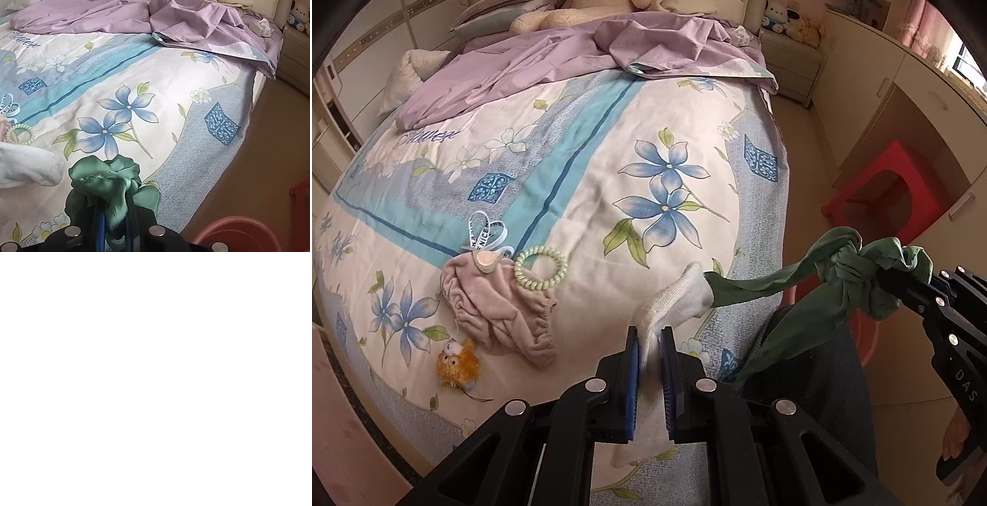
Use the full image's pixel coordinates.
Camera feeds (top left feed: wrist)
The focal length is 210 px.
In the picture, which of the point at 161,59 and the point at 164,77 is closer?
the point at 164,77

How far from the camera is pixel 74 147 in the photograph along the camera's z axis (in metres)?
0.33

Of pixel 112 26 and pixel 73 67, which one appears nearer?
pixel 73 67

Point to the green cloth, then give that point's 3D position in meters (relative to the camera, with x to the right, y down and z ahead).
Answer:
[108, 185], at (-0.025, 0.032, 0.105)

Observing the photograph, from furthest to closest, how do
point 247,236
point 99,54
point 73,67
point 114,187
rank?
1. point 99,54
2. point 73,67
3. point 247,236
4. point 114,187

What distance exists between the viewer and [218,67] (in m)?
0.61

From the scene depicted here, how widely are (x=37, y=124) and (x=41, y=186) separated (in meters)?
0.16

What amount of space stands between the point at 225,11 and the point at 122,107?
0.56m

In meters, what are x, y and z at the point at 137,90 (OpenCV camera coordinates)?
(-0.039, -0.080, 0.461)

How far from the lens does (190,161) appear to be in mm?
434

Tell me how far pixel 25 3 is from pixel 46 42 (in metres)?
1.02

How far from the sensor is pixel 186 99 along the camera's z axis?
48.9cm

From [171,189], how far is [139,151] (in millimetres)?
100

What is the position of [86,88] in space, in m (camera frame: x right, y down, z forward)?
(-0.163, -0.092, 0.473)

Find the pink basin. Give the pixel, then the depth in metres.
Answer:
(241,241), 0.443 metres

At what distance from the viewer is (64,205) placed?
27.4 centimetres

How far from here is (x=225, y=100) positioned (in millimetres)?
553

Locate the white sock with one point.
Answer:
(19, 167)

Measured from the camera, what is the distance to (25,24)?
836mm

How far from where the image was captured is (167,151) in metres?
0.40
